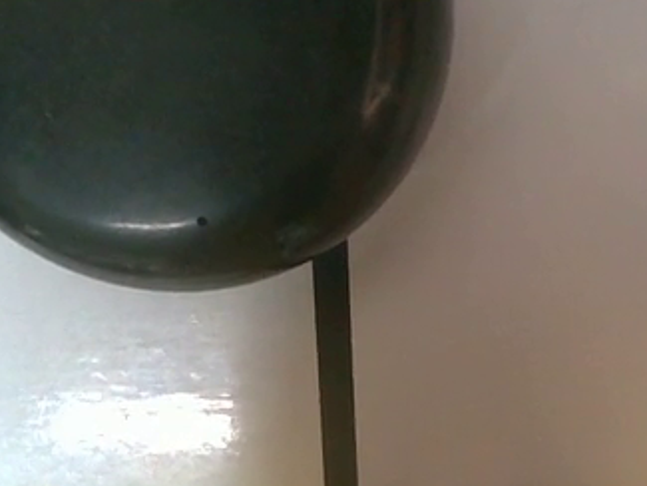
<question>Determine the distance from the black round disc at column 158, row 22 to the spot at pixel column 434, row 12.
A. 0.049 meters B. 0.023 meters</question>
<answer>B</answer>
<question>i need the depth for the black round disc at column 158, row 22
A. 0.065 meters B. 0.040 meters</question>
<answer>A</answer>
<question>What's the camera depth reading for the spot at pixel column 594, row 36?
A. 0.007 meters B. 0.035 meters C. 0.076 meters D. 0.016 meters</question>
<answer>C</answer>
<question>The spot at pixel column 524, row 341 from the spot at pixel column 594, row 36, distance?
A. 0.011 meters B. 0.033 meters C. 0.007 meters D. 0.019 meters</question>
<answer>B</answer>
